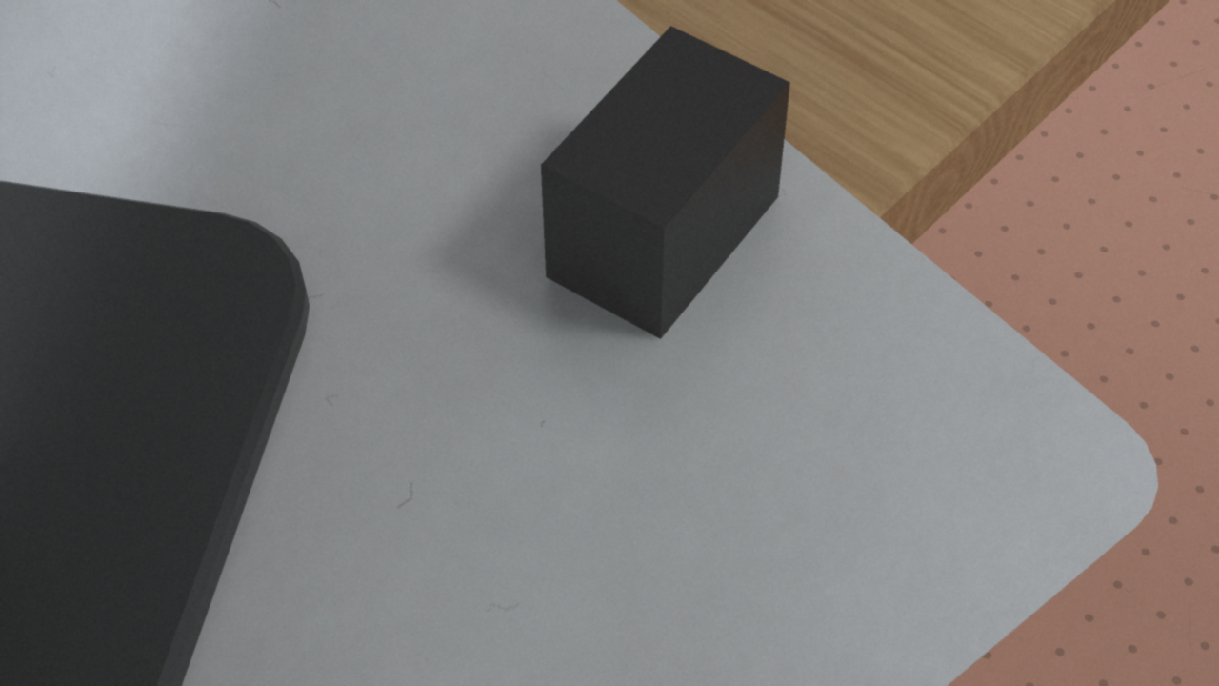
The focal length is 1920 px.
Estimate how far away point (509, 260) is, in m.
0.434
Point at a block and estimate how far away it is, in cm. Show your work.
Location: (663, 180)
Opposite edges: (570, 289), (754, 66)
Size in the image = √((754 − 570)² + (289 − 66)²) = 289 px
True size ≈ 6.3 cm
Depth = focal length × true size ÷ size in the image = 1920 × 6.3 ÷ 289 = 41.9 cm
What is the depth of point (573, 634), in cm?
37.8
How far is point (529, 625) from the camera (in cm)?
37.9
